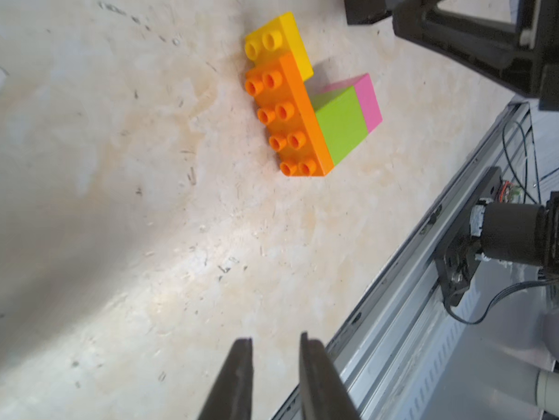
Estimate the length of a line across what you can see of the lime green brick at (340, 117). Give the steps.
Actual size ≈ 3.3 cm
Edge pixels: (331, 91), (351, 149)
Size in pixels = √((351 - 331)² + (149 - 91)²) = 61 px
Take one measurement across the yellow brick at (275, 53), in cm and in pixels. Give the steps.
Actual size ≈ 2.9 cm
Edge pixels: (253, 62), (303, 44)
Size in pixels = √((303 - 253)² + (62 - 44)²) = 53 px
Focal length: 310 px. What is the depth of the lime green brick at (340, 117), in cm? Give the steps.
Distance = focal length · actual size / size in pixels = 310 · 3.3 / 61 = 16.8 cm
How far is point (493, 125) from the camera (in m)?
0.440
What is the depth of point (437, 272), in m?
0.322
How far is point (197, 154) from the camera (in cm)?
15.5
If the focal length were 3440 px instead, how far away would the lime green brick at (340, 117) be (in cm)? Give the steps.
Distance = focal length · actual size / size in pixels = 3440 · 3.3 / 61 = 186.1 cm
